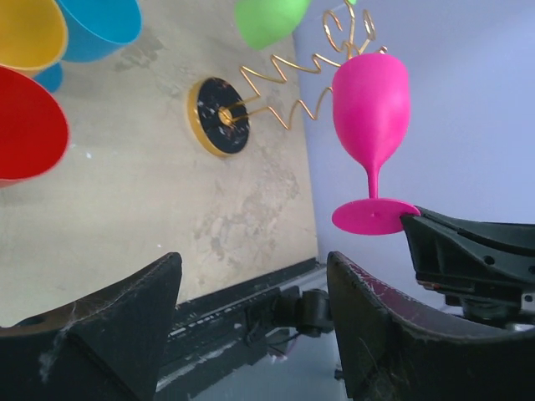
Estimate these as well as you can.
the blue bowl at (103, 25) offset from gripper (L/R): left: 6.6in
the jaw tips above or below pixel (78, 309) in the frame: above
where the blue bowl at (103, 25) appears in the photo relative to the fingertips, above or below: above
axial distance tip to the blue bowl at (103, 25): 11.3in
